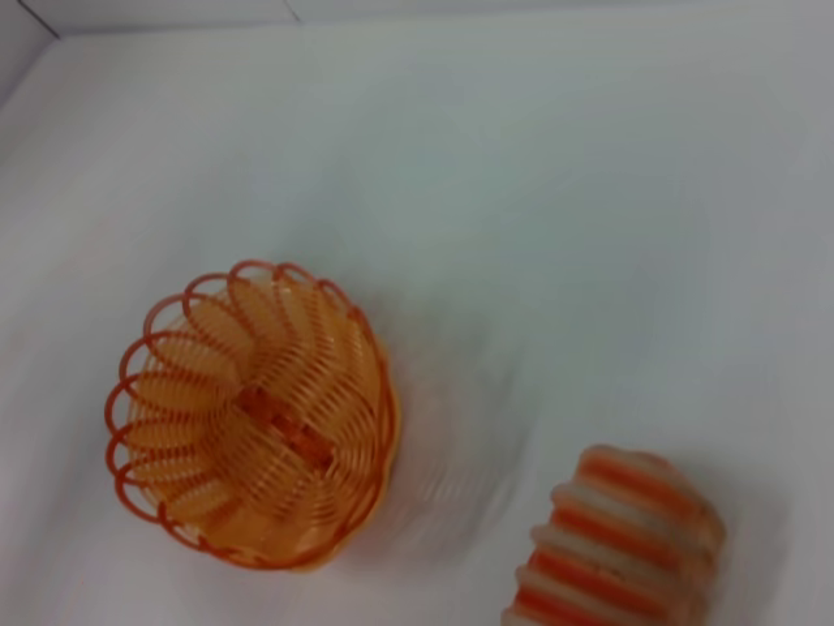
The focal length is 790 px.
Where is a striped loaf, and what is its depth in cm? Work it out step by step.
Location: (630, 544)
Edge pixels: (534, 529), (714, 572)
Span in the image = sqrt((714 - 534)^2 + (572 - 529)^2) = 185 px
Real span ≈ 6.0 cm
Depth = focal length * real span / span in the image = 790 * 6.0 / 185 = 25.6 cm
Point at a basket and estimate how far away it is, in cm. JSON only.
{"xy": [258, 411], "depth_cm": 39.7}
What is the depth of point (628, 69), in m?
0.41
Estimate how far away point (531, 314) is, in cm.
36.1
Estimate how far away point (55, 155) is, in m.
0.69
